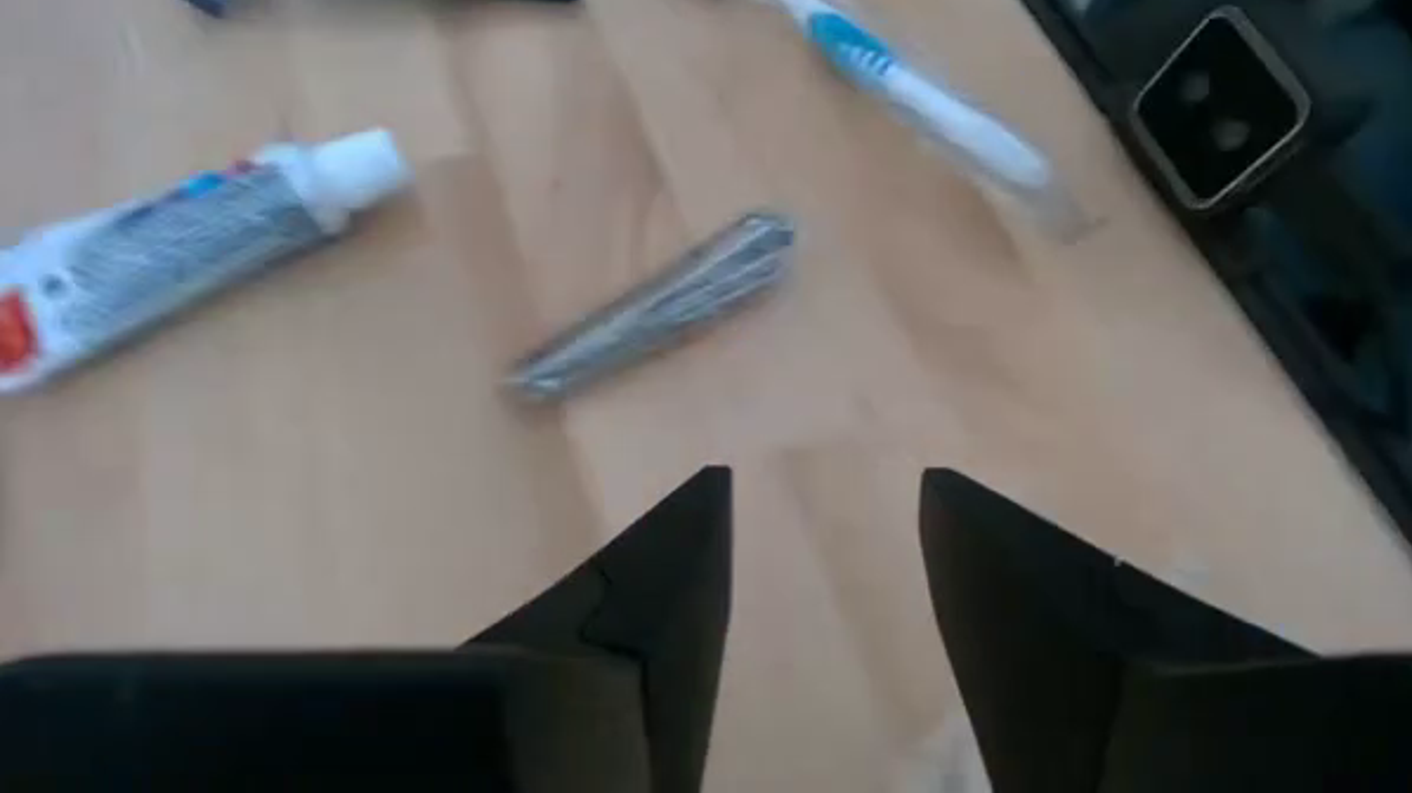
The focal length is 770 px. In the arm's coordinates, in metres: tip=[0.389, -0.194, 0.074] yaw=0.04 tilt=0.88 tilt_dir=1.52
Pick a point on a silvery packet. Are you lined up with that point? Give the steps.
Silvery packet: at (655, 305)
Where the gripper would land if lowered vertically: (772, 625)
Offset right in the picture ~ -0.031 m
Offset up in the picture ~ 0.077 m
Picture right, in the arm's axes = (cos(yaw), sin(yaw)) = (cos(0.04), sin(0.04)) = (0.999, 0.040)
Picture up, in the arm's axes = (-sin(yaw), cos(yaw)) = (-0.040, 0.999)
Move = offset right * picture right + offset up * picture up = -0.031 * (0.999, 0.040) + 0.077 * (-0.040, 0.999) = (-0.034, 0.076) m
New position = tip + move = (0.389, -0.194) + (-0.034, 0.076) = (0.355, -0.118) m
Distance to move = sqrt((-0.034)**2 + 0.076**2) = 0.083 m
Lined up (within 0.02 m)? 0.083 >= 0.02, so no
